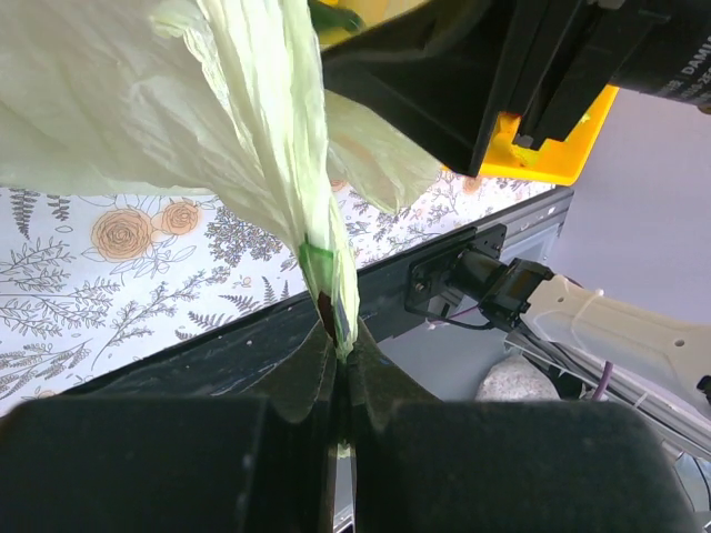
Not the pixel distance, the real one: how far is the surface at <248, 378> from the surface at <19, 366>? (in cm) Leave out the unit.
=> 20.3
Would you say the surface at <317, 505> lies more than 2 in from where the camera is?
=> yes
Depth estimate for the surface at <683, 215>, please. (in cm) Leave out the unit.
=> 62.5
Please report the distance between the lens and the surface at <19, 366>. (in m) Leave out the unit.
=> 0.301
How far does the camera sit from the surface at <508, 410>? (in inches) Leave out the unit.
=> 1.3
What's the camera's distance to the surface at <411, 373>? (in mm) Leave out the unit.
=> 689
